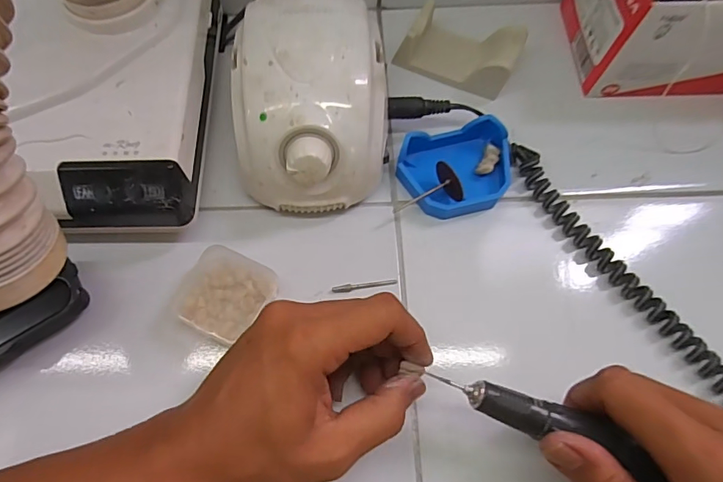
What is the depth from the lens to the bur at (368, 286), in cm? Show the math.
Edge pixels: (330, 291), (397, 279)
Real size parallel to the image plane ≈ 4.6 cm
Size in pixels = √((397 - 330)² + (291 - 279)²) = 68 px
Focal length ≈ 460 px
Distance from the camera = focal length · real size / size in pixels = 460 · 4.6 / 68 = 31.1 cm
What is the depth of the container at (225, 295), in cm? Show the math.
Edge pixels: (186, 274), (259, 313)
Real size parallel to the image plane ≈ 5.5 cm
Size in pixels = √((259 - 186)² + (313 - 274)²) = 83 px
Distance from the camera = focal length · real size / size in pixels = 460 · 5.5 / 83 = 30.5 cm
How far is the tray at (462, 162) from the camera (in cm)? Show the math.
Edge pixels: (395, 171), (511, 171)
Real size parallel to the image plane ≈ 8.3 cm
Size in pixels = 511 - 395 = 116 px
Distance from the camera = focal length · real size / size in pixels = 460 · 8.3 / 116 = 32.9 cm
